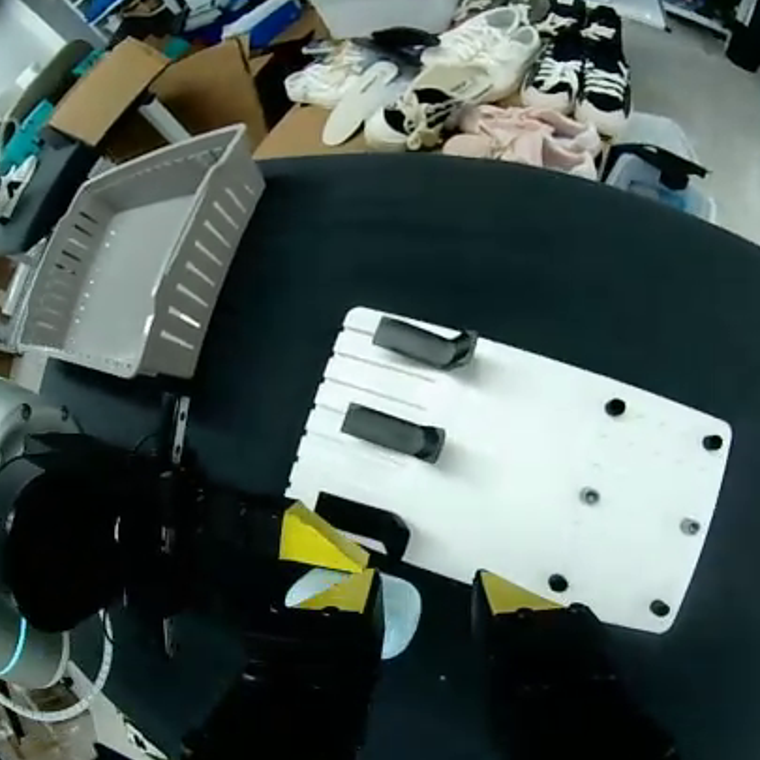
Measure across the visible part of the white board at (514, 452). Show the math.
Real size ≈ 14.8 cm
Edges: (477, 570), (545, 359)
Apparent size = √((545 − 477)² + (570 − 359)²) = 222 px
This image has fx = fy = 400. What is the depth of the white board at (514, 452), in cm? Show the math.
Depth = focal length × real size / apparent size = 400 × 14.8 / 222 = 26.7 cm
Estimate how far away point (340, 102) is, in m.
0.59
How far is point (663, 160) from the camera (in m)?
0.83
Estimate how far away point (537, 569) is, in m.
0.24
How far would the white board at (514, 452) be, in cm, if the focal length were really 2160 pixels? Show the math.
Depth = focal length × real size / apparent size = 2160 × 14.8 / 222 = 144.0 cm
